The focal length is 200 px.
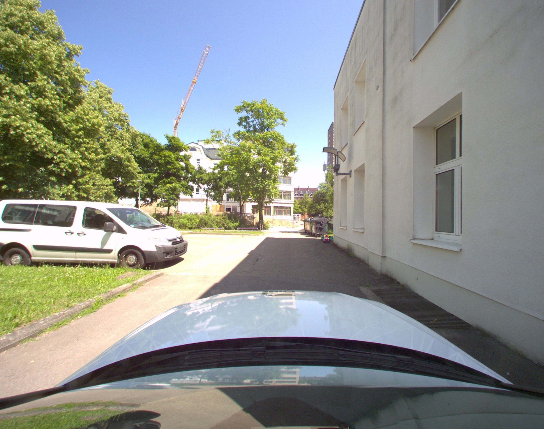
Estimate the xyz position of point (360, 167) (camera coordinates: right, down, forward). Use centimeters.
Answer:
(310, -164, 742)

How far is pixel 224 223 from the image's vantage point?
2167cm

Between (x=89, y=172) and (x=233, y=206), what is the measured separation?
138 ft

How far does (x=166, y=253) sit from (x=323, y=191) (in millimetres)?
58186

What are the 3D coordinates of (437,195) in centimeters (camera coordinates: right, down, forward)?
(328, -35, 412)

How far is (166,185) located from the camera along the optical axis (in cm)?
2306

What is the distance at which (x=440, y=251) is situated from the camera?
3289 mm

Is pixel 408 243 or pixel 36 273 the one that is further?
pixel 36 273

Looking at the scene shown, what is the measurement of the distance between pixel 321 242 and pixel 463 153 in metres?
9.30

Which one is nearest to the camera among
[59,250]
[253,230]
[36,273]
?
[36,273]

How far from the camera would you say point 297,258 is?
280 inches

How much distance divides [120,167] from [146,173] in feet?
9.67

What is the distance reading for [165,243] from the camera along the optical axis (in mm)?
5849

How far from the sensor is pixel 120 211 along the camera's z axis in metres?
7.05

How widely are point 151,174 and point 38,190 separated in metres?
11.7

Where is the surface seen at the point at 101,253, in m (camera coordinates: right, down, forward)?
(-4.71, 1.08, 5.50)

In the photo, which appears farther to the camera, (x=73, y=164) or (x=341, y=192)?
(x=73, y=164)

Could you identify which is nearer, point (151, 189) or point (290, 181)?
point (151, 189)

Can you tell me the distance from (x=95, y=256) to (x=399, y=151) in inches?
319

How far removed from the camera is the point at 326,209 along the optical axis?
62.3 meters

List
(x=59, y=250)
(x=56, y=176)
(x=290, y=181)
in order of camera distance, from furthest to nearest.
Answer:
(x=290, y=181), (x=56, y=176), (x=59, y=250)

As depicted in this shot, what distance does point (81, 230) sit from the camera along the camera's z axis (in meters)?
5.51

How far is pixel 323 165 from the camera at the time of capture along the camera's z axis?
1055cm
